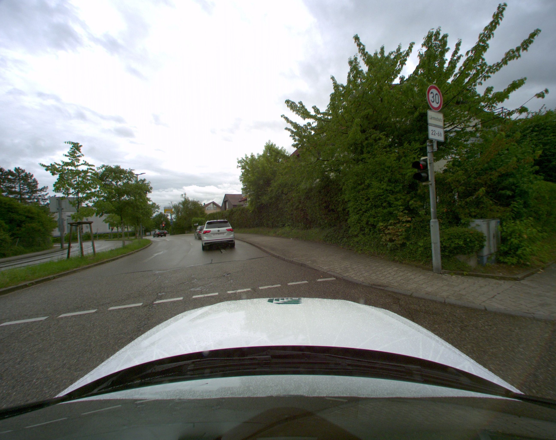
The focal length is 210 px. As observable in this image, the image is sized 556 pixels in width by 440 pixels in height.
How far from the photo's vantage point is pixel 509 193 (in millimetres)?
5640

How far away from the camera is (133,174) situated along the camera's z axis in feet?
50.8

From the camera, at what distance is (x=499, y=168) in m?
5.49

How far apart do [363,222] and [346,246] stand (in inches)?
54.9

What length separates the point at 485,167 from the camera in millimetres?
6310

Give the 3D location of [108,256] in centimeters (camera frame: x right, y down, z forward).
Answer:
(-868, 186, 1042)

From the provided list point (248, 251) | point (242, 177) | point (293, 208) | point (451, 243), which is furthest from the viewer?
point (242, 177)

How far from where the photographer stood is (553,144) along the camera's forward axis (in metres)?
11.6

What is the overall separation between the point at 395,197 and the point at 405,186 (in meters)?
0.63

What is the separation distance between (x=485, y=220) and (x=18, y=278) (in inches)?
490

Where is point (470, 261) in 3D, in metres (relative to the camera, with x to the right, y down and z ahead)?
(4.41, 0.98, 4.87)

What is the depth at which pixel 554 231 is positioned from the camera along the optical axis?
995 centimetres

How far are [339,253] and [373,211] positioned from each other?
183 cm

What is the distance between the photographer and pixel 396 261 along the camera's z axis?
599 centimetres

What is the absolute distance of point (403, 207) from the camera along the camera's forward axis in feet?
21.5

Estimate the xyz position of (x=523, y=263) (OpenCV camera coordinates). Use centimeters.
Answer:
(605, 109, 522)

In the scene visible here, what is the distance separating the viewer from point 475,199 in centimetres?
582

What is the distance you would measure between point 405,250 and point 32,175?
69366 millimetres

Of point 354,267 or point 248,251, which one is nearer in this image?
point 354,267

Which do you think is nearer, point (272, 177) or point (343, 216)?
point (343, 216)

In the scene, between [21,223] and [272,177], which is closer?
[272,177]

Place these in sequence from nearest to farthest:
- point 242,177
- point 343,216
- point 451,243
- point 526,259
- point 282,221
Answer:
point 451,243
point 526,259
point 343,216
point 282,221
point 242,177

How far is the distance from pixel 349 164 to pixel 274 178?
1098 centimetres
